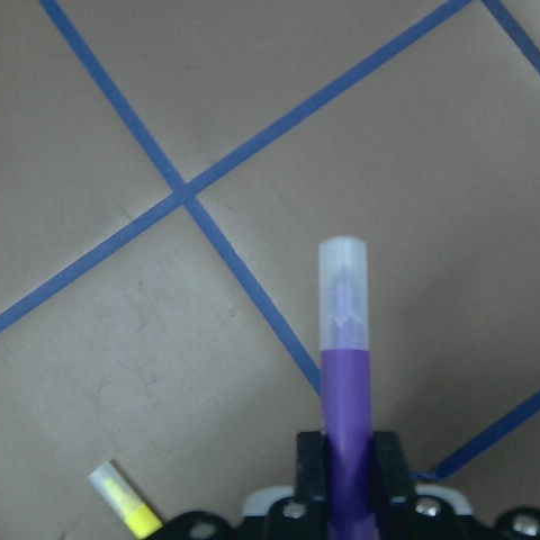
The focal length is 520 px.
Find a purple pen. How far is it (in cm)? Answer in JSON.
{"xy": [343, 253], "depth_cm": 17.5}
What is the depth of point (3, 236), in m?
0.346
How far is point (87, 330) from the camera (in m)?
0.340
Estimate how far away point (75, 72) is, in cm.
35.3
